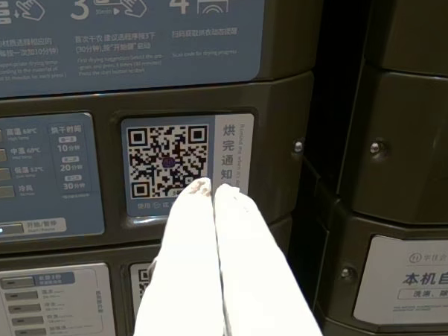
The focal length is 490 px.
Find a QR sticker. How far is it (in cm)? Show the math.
Position in the image: (169, 149)
Endpoints: (129, 163), (207, 160)
Size in pixels = √((207 - 129)² + (163 - 160)²) = 78 px
True size ≈ 6.2 cm
Distance = focal length × true size / size in pixels = 490 × 6.2 / 78 = 38.9 cm
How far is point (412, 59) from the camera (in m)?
0.364
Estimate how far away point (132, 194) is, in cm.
39.4
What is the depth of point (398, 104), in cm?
38.5
